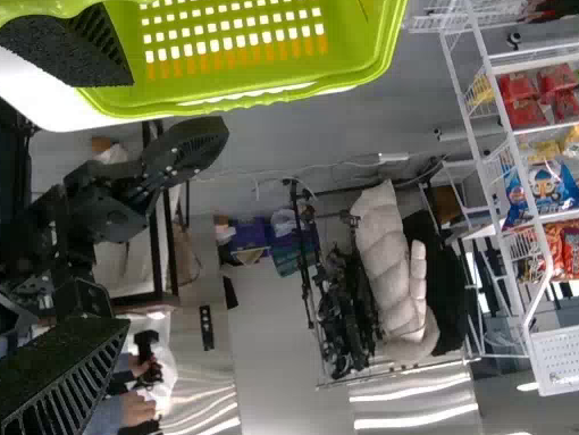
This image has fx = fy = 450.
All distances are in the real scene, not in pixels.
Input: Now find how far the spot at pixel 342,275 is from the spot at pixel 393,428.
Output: 54.5 in
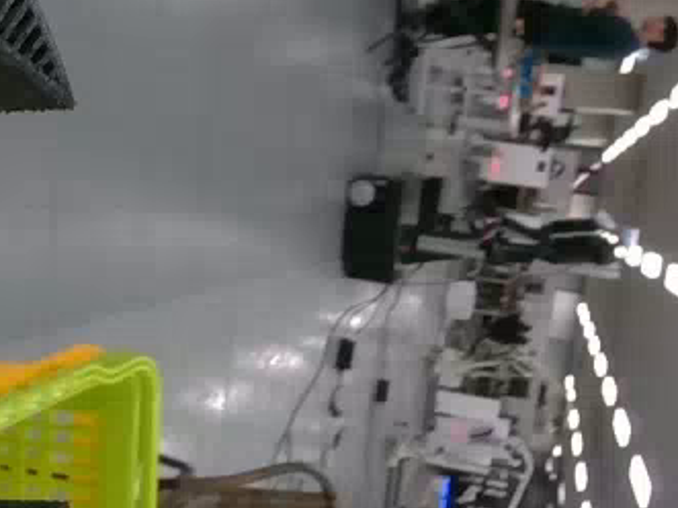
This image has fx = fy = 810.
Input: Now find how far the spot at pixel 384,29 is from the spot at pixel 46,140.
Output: 138.6 in
